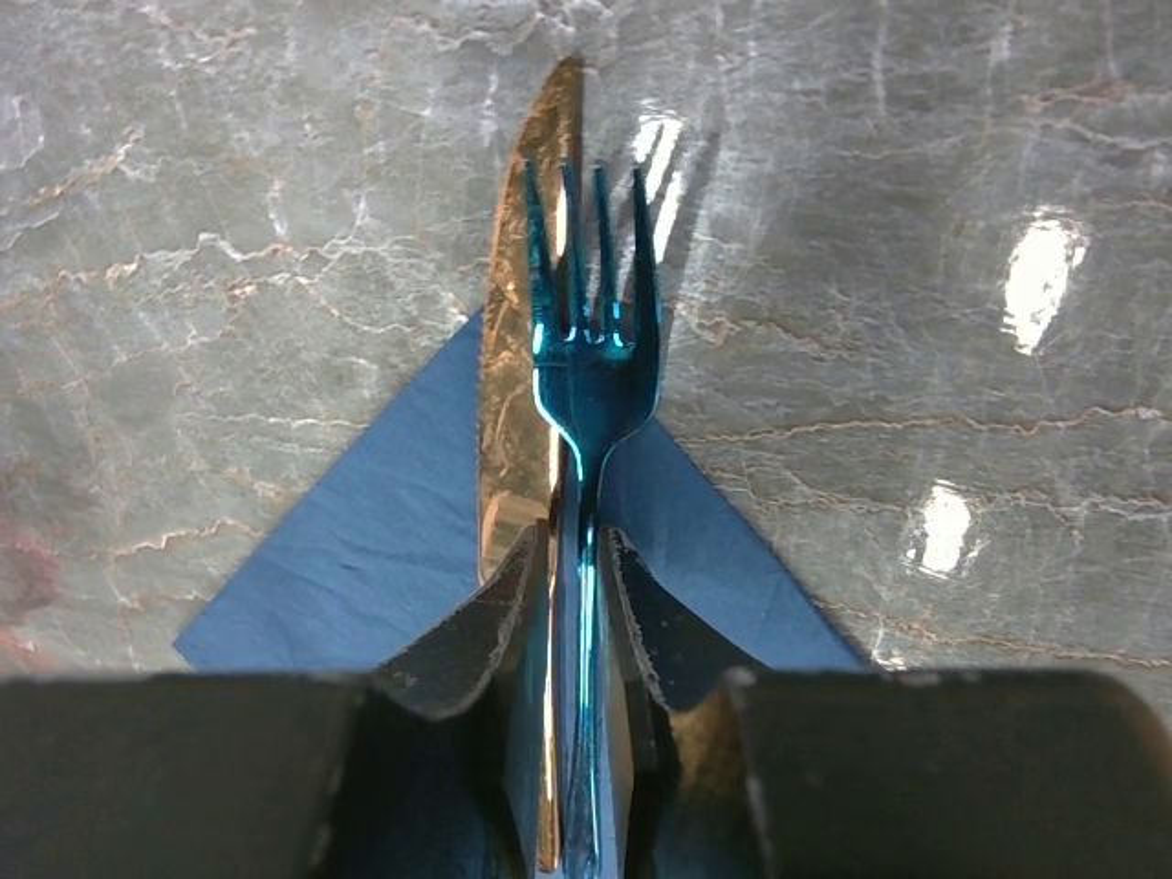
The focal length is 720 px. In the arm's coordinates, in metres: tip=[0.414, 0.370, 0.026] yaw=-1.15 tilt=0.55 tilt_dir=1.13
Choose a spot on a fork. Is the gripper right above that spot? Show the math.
Fork: at (596, 374)
Where the gripper would land: (573, 541)
Error right in the image ≈ 0.005 m
Error up in the image ≈ 0.038 m
Image right, in the arm's axes = (cos(yaw), sin(yaw)) = (cos(-1.15), sin(-1.15)) = (0.408, -0.913)
Image up, in the arm's axes = (-sin(yaw), cos(yaw)) = (0.913, 0.408)
Move = error right × image right + error up × image up = 0.005 × (0.408, -0.913) + 0.038 × (0.913, 0.408) = (0.037, 0.011) m
Goal = tip + move = (0.414, 0.370) + (0.037, 0.011) = (0.451, 0.381) m
Length of the move = √(0.037² + 0.011²) = 0.039 m
Lined up (within 0.02 m)? 0.039 ≥ 0.02, so no
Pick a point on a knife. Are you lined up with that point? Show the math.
Knife: at (522, 449)
Where the gripper would land: (573, 541)
Error right in the image ≈ -0.012 m
Error up in the image ≈ 0.018 m
Image right, in the arm's axes = (cos(yaw), sin(yaw)) = (cos(-1.15), sin(-1.15)) = (0.408, -0.913)
Image up, in the arm's axes = (-sin(yaw), cos(yaw)) = (0.913, 0.408)
Move = error right × image right + error up × image up = -0.012 × (0.408, -0.913) + 0.018 × (0.913, 0.408) = (0.012, 0.018) m
Goal = tip + move = (0.414, 0.370) + (0.012, 0.018) = (0.426, 0.388) m
Length of the move = √(0.012² + 0.018²) = 0.022 m
Lined up (within 0.02 m)? 0.022 ≥ 0.02, so no
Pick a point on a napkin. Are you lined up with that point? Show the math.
Napkin: at (368, 563)
Where the gripper would land: (573, 541)
Error right in the image ≈ -0.062 m
Error up in the image ≈ -0.027 m
Image right, in the arm's axes = (cos(yaw), sin(yaw)) = (cos(-1.15), sin(-1.15)) = (0.408, -0.913)
Image up, in the arm's axes = (-sin(yaw), cos(yaw)) = (0.913, 0.408)
Move = error right × image right + error up × image up = -0.062 × (0.408, -0.913) + (-0.027) × (0.913, 0.408) = (-0.050, 0.046) m
Goal = tip + move = (0.414, 0.370) + (-0.050, 0.046) = (0.364, 0.416) m
Length of the move = √((-0.050)² + 0.046²) = 0.068 m
Lined up (within 0.02 m)? 0.068 ≥ 0.02, so no
